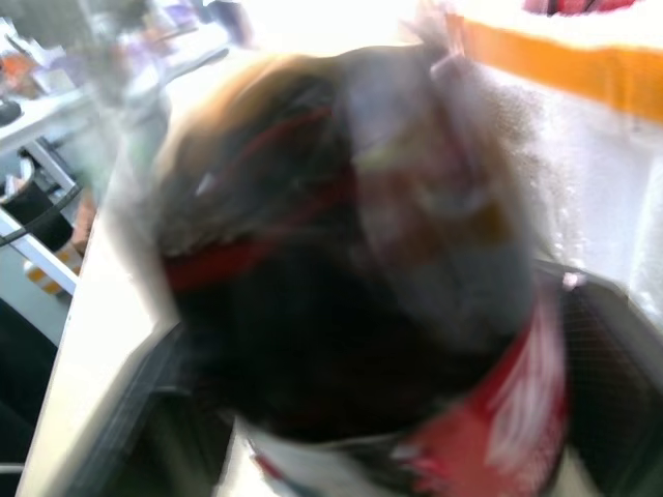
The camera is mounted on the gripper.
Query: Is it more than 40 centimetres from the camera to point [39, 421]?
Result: no
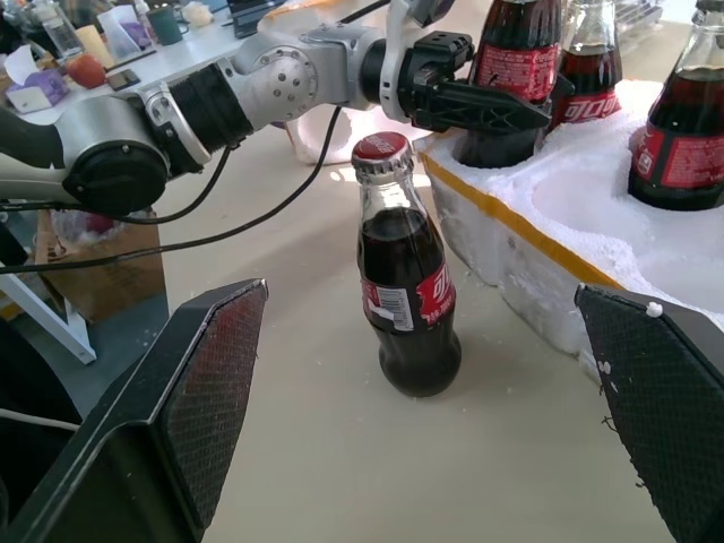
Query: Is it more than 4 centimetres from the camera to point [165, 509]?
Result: yes
